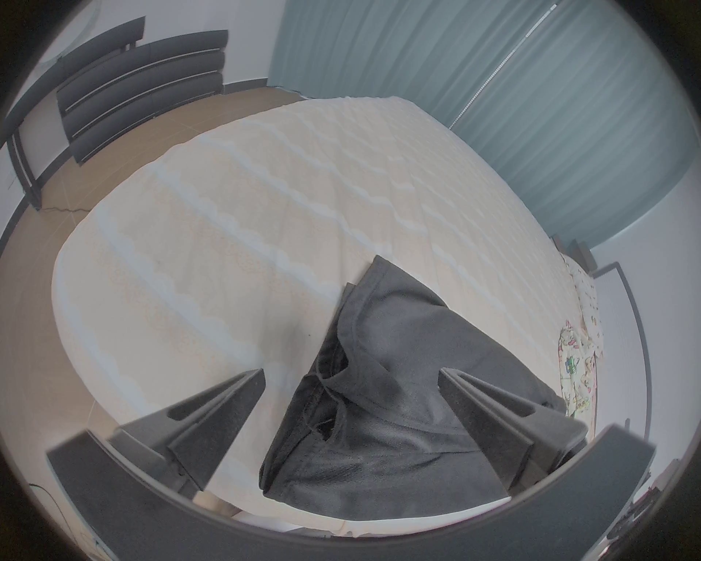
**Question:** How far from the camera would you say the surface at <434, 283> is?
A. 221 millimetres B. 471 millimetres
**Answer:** A.

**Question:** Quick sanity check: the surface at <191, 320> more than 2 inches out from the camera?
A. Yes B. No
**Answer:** A.

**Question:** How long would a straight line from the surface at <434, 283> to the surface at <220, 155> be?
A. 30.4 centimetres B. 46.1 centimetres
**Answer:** A.

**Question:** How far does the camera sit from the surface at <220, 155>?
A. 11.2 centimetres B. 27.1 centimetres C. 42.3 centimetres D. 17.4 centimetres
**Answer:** D.

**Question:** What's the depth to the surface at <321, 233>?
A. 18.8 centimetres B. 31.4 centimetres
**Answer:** A.

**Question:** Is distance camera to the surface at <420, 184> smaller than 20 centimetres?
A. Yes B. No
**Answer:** B.

